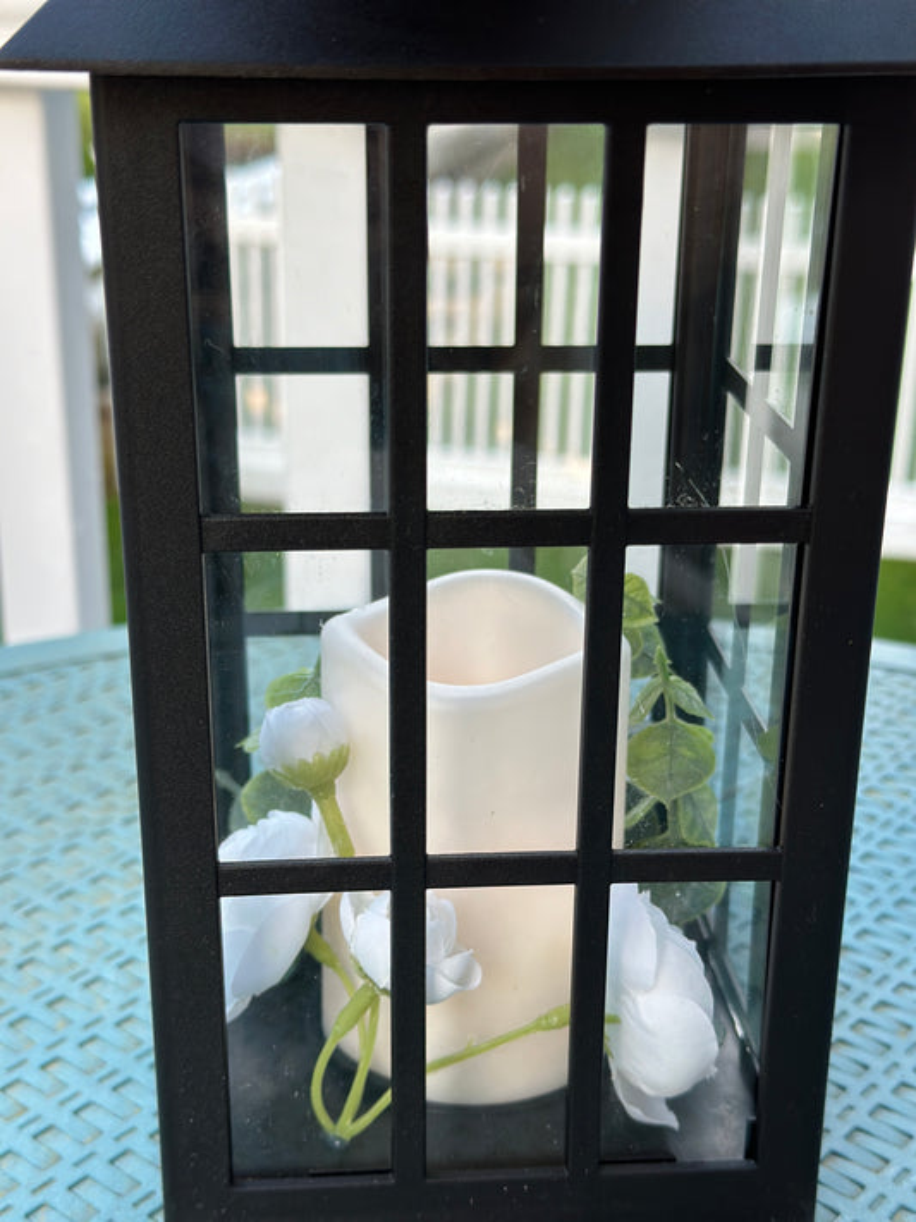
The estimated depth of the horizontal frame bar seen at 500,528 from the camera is 53.9 cm.
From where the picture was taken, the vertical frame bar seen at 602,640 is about 55.4 cm away.
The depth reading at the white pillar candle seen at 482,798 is 57.0 cm.
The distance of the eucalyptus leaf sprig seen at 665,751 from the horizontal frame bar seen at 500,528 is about 8.0 cm.
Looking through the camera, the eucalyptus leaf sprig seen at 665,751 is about 58.4 cm away.
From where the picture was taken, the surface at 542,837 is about 57.6 cm away.
